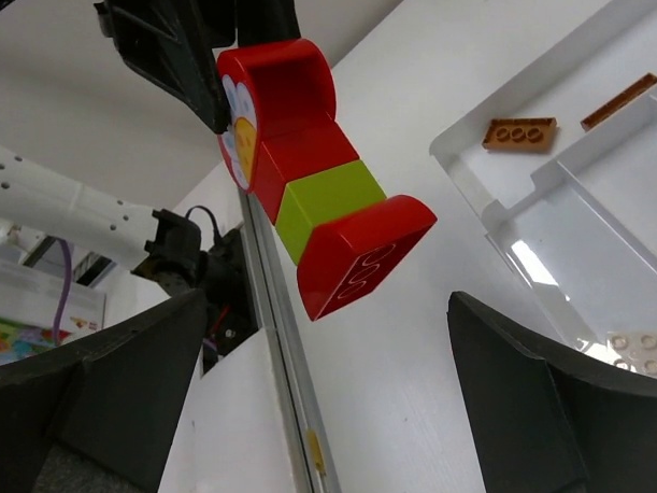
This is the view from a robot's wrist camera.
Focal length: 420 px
Estimate the real-world distance between the spot at (382, 432) and the spot at (196, 446). [cm] Number only.

26.8

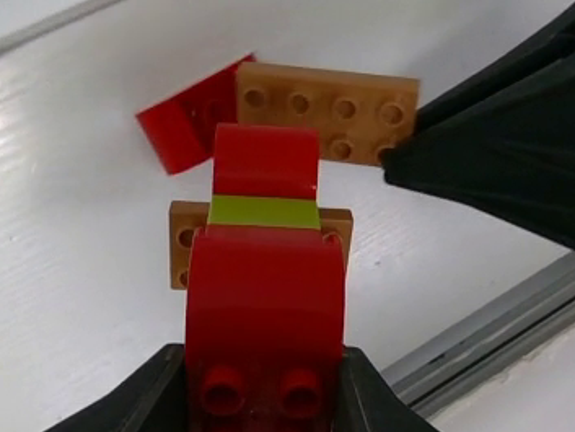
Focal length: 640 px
Estimate the real-world distance between the spot at (105, 82) and the spot at (365, 88). [cm] Number only.

13.0

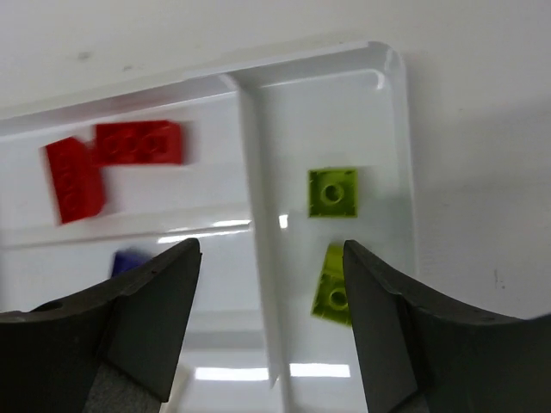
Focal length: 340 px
Estimate the real-world distance between the spot at (142, 313) and the spot at (150, 324). [cm] Number only.

0.7

